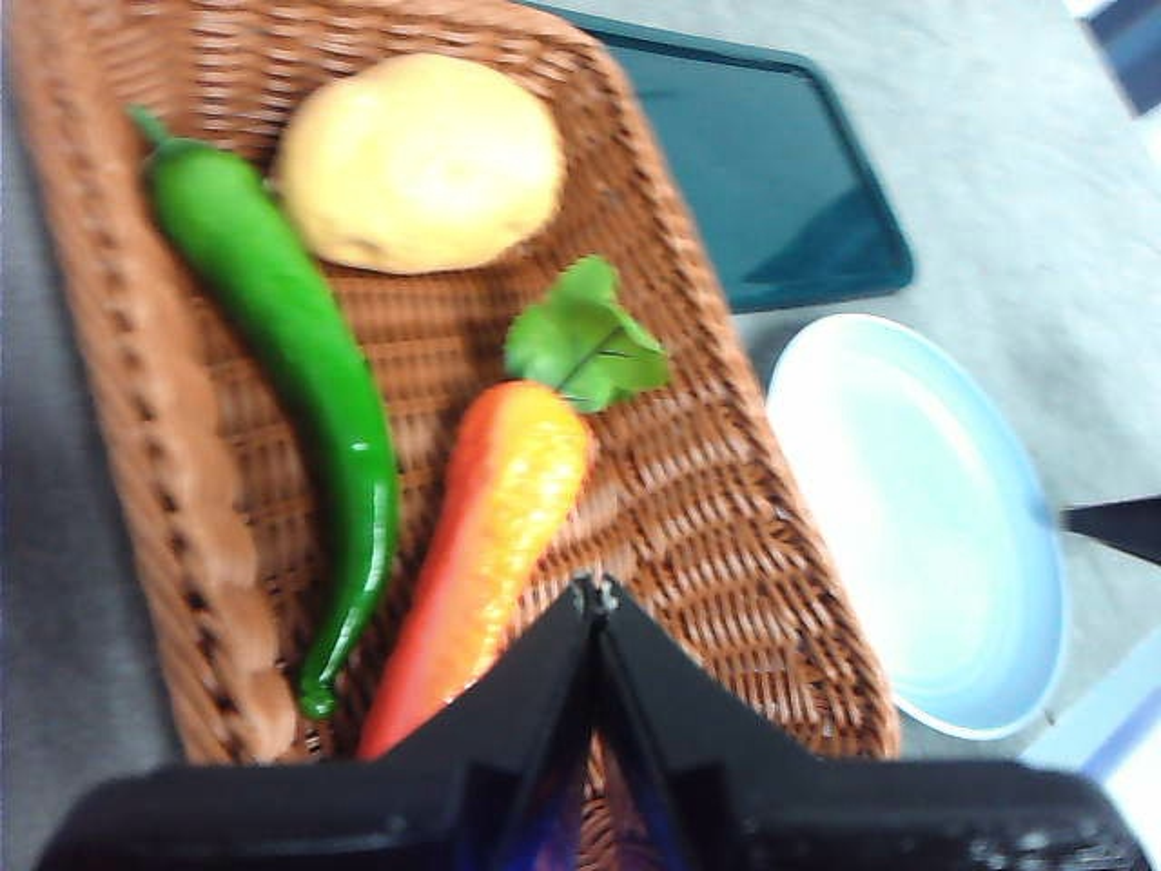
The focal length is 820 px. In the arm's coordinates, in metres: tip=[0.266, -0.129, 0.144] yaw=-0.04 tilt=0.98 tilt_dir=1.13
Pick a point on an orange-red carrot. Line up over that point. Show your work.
Orange-red carrot: at (490, 525)
Spot straight below the gripper: (392, 714)
Offset right in the picture ≈ 0.017 m
Offset up in the picture ≈ 0.050 m
Picture right, in the arm's axes = (cos(yaw), sin(yaw)) = (cos(-0.04), sin(-0.04)) = (0.999, -0.040)
Picture up, in the arm's axes = (-sin(yaw), cos(yaw)) = (0.040, 0.999)
Move = offset right × picture right + offset up × picture up = 0.017 × (0.999, -0.040) + 0.050 × (0.040, 0.999) = (0.019, 0.049) m
Goal = tip + move = (0.266, -0.129) + (0.019, 0.049) = (0.285, -0.080) m
Length of the move = √(0.019² + 0.049²) = 0.053 m
Already lined up (within 0.02 m)? 0.053 ≥ 0.02, so no
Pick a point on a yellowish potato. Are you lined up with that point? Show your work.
Yellowish potato: at (421, 162)
Spot straight below the gripper: (392, 714)
Offset right in the picture ≈ -0.023 m (as if seen from straight overhead; perspective puts the point's pixel right of the landing spot)
Offset up in the picture ≈ 0.142 m
Picture right, in the arm's axes = (cos(yaw), sin(yaw)) = (cos(-0.04), sin(-0.04)) = (0.999, -0.040)
Picture up, in the arm's axes = (-sin(yaw), cos(yaw)) = (0.040, 0.999)
Move = offset right × picture right + offset up × picture up = -0.023 × (0.999, -0.040) + 0.142 × (0.040, 0.999) = (-0.017, 0.143) m
Goal = tip + move = (0.266, -0.129) + (-0.017, 0.143) = (0.249, 0.014) m
Length of the move = √((-0.017)² + 0.143²) = 0.144 m
Lined up (within 0.02 m)? 0.144 ≥ 0.02, so no
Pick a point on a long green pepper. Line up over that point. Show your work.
Long green pepper: at (292, 345)
Spot straight below the gripper: (392, 714)
Offset right in the picture ≈ -0.043 m
Offset up in the picture ≈ 0.090 m
Picture right, in the arm's axes = (cos(yaw), sin(yaw)) = (cos(-0.04), sin(-0.04)) = (0.999, -0.040)
Picture up, in the arm's axes = (-sin(yaw), cos(yaw)) = (0.040, 0.999)
Move = offset right × picture right + offset up × picture up = -0.043 × (0.999, -0.040) + 0.090 × (0.040, 0.999) = (-0.039, 0.092) m
Goal = tip + move = (0.266, -0.129) + (-0.039, 0.092) = (0.227, -0.037) m
Length of the move = √((-0.039)² + 0.092²) = 0.100 m
Already lined up (within 0.02 m)? 0.100 ≥ 0.02, so no
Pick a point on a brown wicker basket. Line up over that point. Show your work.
Brown wicker basket: at (735, 483)
Spot straight below the gripper: (392, 714)
Offset right in the picture ≈ 0.105 m
Offset up in the picture ≈ 0.081 m
Picture right, in the arm's axes = (cos(yaw), sin(yaw)) = (cos(-0.04), sin(-0.04)) = (0.999, -0.040)
Picture up, in the arm's axes = (-sin(yaw), cos(yaw)) = (0.040, 0.999)
Move = offset right × picture right + offset up × picture up = 0.105 × (0.999, -0.040) + 0.081 × (0.040, 0.999) = (0.108, 0.077) m
Goal = tip + move = (0.266, -0.129) + (0.108, 0.077) = (0.374, -0.052) m
Length of the move = √(0.108² + 0.077²) = 0.133 m
Already lined up (within 0.02 m)? 0.133 ≥ 0.02, so no
